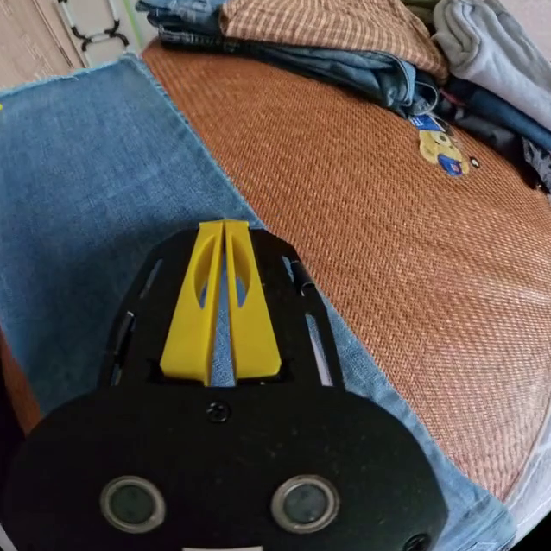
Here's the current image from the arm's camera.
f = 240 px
[request] Which is farther out, the spot at pixel (184,94) or the spot at pixel (105,53)?
[reply] The spot at pixel (105,53) sits farther back.
[request] Depth to the spot at pixel (396,326), please.
[reply] About 0.174 m.
[request] how far away is the spot at pixel (184,94) from the spot at pixel (105,53)
[reply] Approximately 1.213 m.
